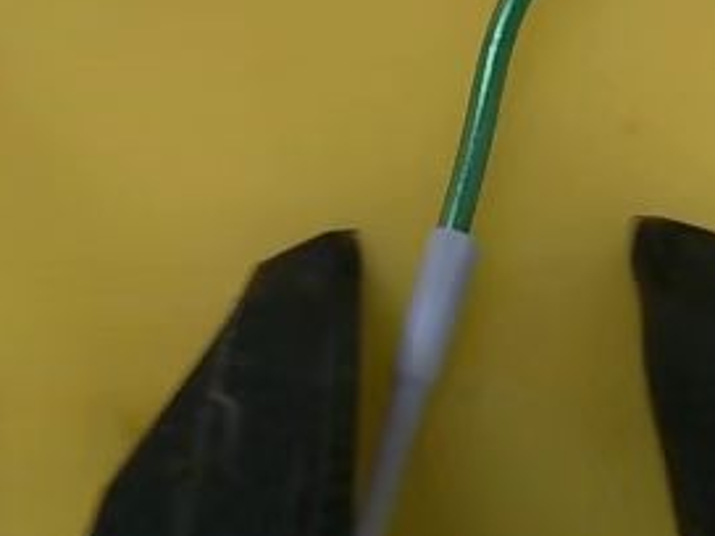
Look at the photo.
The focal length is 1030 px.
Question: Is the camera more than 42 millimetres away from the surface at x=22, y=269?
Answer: Yes.

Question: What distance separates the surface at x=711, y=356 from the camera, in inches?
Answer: ~3.0 inches.

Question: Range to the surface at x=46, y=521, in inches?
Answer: ~3.7 inches.

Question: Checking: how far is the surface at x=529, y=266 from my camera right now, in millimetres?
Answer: ~99 millimetres.

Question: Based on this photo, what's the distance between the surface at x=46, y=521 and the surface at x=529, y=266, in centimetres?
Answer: ~4.9 centimetres.

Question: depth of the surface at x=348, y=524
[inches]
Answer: ~2.9 inches.

